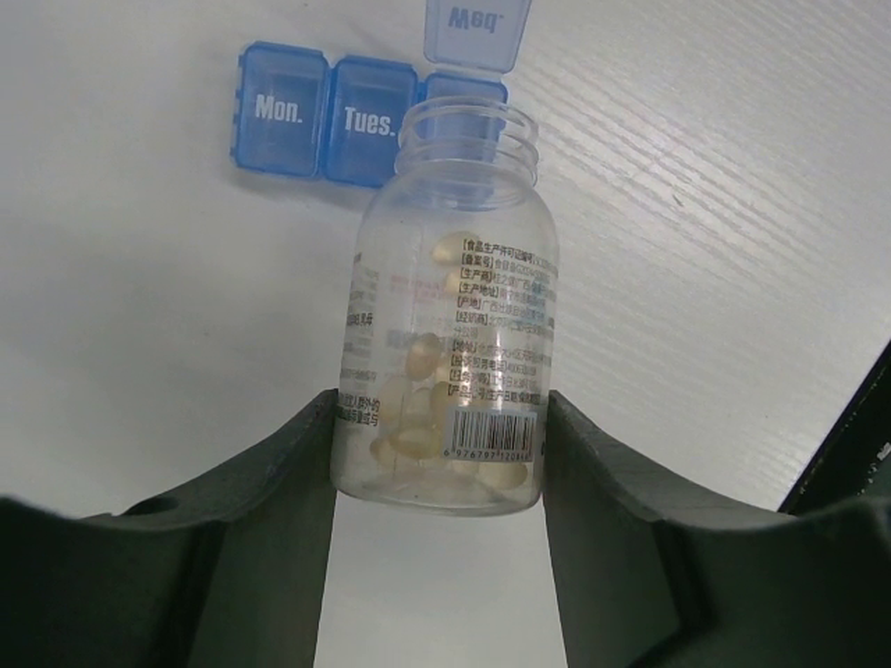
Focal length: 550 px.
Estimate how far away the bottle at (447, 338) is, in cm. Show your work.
True span ≈ 9.2 cm
Edges: (433, 511), (468, 98)
Apparent span = √((468 - 433)² + (511 - 98)²) = 414 px
Distance = focal length · true span / apparent span = 550 · 9.2 / 414 = 12.2 cm
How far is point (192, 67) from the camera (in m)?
0.187
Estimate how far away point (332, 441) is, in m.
0.128
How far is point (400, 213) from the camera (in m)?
0.121
